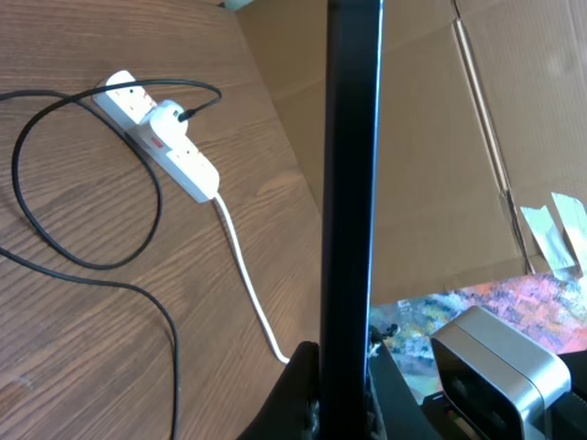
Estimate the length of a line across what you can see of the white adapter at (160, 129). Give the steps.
Physical size ≈ 18.5 cm
Opposite edges: (123, 88), (216, 189)
Size in pixels = sqrt((216 - 123)^2 + (189 - 88)^2) = 137 px
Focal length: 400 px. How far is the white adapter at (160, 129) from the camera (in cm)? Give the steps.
Distance = focal length * physical size / size in pixels = 400 * 18.5 / 137 = 54.0 cm
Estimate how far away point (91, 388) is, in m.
0.381
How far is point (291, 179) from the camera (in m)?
0.929
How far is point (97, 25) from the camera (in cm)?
51.7
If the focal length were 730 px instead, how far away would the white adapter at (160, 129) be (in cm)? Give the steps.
Distance = focal length * physical size / size in pixels = 730 * 18.5 / 137 = 98.6 cm
